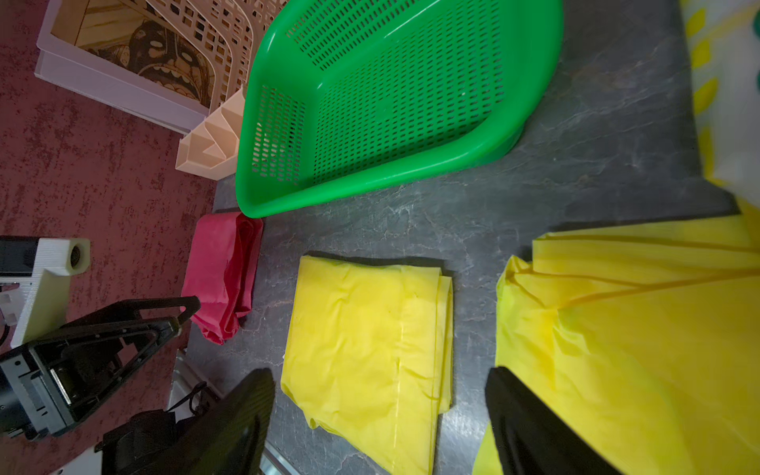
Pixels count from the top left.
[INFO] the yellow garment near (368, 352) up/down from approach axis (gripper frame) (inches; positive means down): 5.9
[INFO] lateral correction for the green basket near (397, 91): right
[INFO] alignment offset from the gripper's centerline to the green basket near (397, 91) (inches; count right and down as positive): (1.0, -3.5)
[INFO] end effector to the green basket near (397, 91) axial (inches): 12.1
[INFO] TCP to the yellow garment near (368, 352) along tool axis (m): 0.144
